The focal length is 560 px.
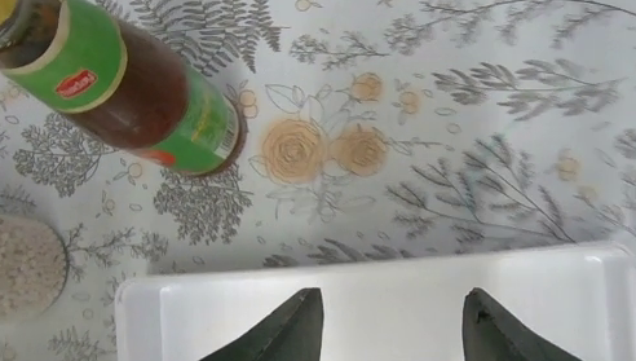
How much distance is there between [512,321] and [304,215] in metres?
0.229

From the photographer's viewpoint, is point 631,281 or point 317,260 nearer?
point 631,281

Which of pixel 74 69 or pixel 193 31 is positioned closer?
pixel 74 69

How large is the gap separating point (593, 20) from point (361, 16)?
13.8 centimetres

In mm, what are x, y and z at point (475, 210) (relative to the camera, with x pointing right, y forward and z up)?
(91, 314, -17)

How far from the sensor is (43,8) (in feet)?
0.624

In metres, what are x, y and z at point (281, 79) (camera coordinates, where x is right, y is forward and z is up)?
(-0.021, 0.350, 0.060)

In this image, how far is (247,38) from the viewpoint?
1.175ft

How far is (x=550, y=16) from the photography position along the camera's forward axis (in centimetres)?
32.4

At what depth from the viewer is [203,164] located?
317 mm

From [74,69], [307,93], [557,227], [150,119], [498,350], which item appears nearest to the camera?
[498,350]

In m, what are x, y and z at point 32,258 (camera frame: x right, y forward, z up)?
(-0.159, 0.334, -0.045)

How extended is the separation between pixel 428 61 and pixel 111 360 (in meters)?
0.259

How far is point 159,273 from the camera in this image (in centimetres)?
34.5

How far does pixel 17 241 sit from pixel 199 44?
0.154 meters

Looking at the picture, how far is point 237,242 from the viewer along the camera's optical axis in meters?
0.339

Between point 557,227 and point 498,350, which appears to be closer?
point 498,350

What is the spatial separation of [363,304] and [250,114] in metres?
0.133

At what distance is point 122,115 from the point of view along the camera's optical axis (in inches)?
9.39

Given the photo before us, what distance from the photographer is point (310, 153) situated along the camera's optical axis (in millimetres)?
339

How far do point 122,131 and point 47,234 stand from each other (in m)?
0.141

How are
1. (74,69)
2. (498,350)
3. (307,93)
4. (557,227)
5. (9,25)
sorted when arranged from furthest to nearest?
(307,93), (557,227), (74,69), (9,25), (498,350)

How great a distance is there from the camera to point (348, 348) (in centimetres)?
31.3
